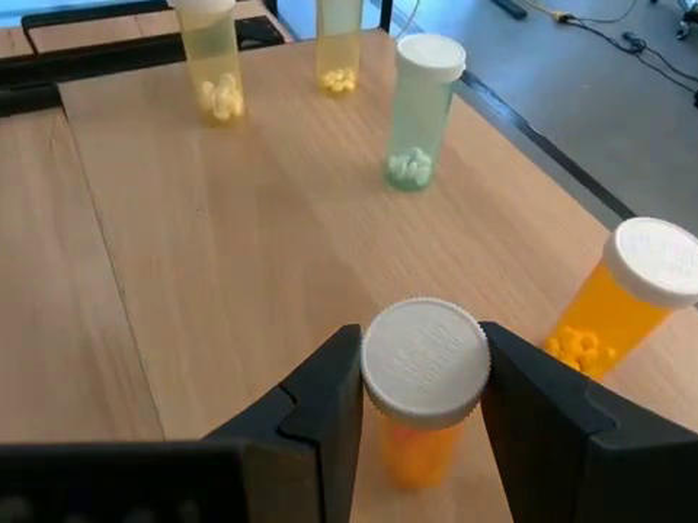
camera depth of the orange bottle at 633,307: 121 millimeters
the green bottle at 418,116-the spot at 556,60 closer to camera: The green bottle at 418,116
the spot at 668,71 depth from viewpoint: 2390 millimeters
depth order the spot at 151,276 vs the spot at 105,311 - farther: The spot at 105,311
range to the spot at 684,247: 119 millimeters
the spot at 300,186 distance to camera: 216 millimeters
